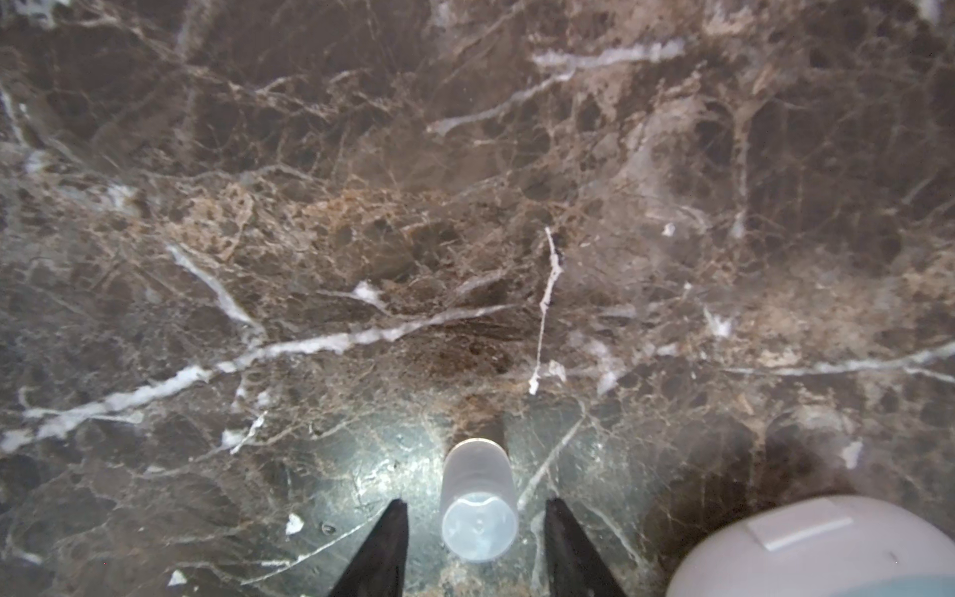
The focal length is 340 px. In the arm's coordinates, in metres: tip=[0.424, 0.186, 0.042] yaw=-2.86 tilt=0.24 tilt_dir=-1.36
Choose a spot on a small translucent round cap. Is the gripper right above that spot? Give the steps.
Small translucent round cap: pixel (479, 496)
Going straight down, the gripper lands at: (469, 427)
Error right in the picture ≈ 0.002 m
Error up in the picture ≈ -0.007 m
Picture right, in the arm's axes = (cos(yaw), sin(yaw)) = (cos(-2.86), sin(-2.86)) = (-0.961, -0.278)
Picture up, in the arm's axes = (-sin(yaw), cos(yaw)) = (0.278, -0.961)
Move = error right × picture right + error up × picture up = 0.002 × (-0.961, -0.278) + (-0.007) × (0.278, -0.961) = (-0.004, 0.006) m
Target = tip + move = (0.424, 0.186) + (-0.004, 0.006) = (0.420, 0.192) m
Distance to move = √((-0.004)² + 0.006²) = 0.007 m
Lined up (within 0.02 m)? 0.007 < 0.02, so yes
